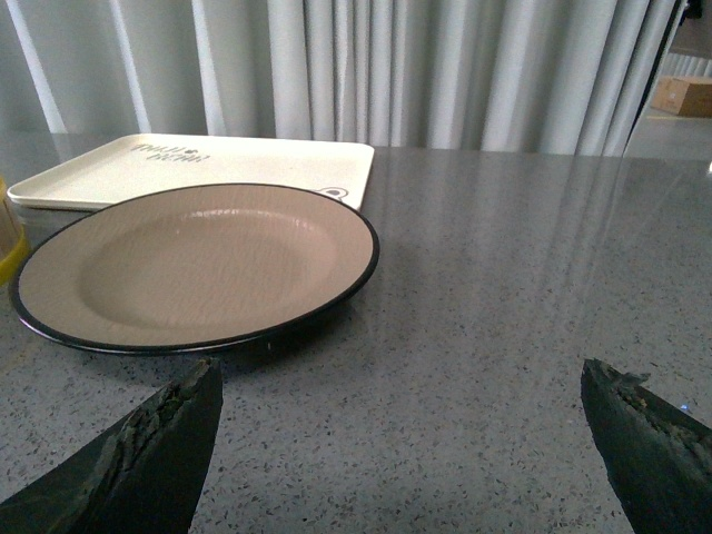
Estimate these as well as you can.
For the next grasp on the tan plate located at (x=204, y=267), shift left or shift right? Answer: left
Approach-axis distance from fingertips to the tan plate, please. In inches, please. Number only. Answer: 8.2
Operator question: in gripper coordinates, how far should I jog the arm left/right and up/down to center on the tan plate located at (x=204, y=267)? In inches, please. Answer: left: 4.8, down: 3.6
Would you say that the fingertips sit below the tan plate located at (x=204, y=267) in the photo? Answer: yes
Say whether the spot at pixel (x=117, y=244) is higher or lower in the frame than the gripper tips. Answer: higher
